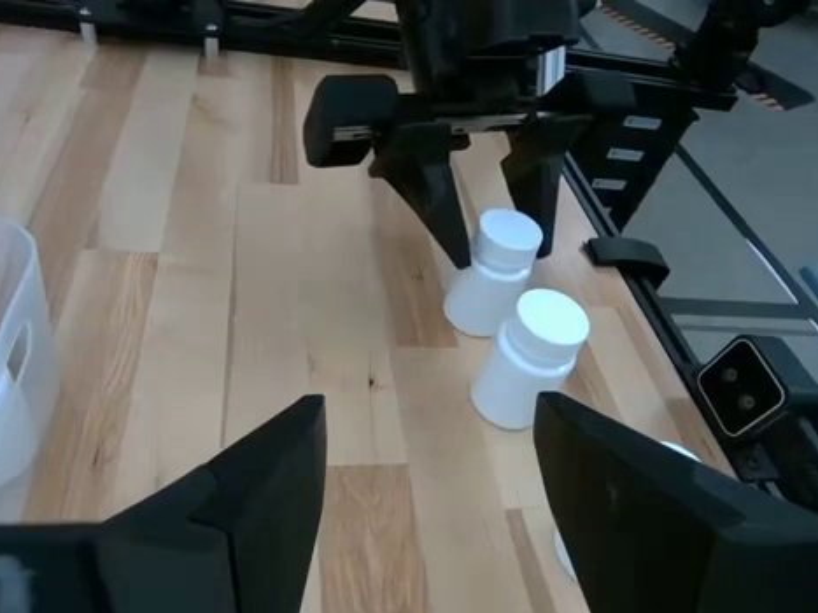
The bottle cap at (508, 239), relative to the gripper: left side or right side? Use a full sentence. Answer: With the gripper as reference, the bottle cap at (508, 239) sits to the right.
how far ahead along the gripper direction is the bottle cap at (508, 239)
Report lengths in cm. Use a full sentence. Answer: The axial distance from the jaws to the bottle cap at (508, 239) is 20.3 cm.
